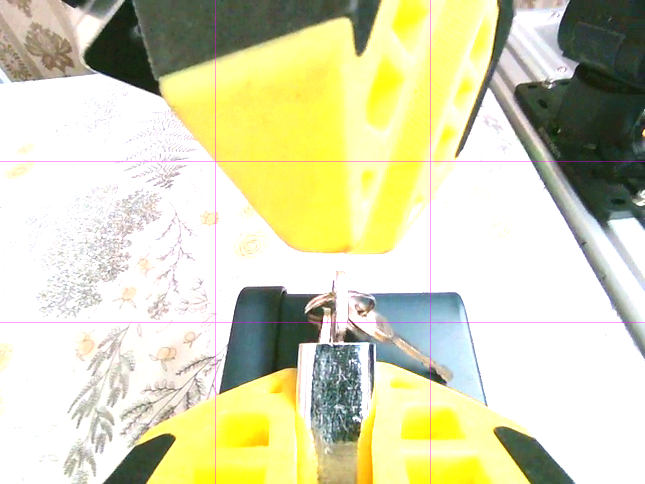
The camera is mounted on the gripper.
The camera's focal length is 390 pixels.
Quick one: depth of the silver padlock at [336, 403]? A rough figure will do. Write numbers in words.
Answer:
Sixty-nine millimetres
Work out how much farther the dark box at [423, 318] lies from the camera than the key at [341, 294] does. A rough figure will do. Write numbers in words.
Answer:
Thirty-four millimetres
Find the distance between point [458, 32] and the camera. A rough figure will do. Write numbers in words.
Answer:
Sixty-nine millimetres
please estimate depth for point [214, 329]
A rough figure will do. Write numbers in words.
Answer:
Two hundred eighty-one millimetres
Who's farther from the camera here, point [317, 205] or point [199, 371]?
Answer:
Point [199, 371]
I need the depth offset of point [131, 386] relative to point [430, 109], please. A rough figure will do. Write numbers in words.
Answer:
One hundred eighty-four millimetres
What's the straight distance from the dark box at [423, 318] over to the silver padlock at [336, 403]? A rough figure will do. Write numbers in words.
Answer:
Sixty-two millimetres
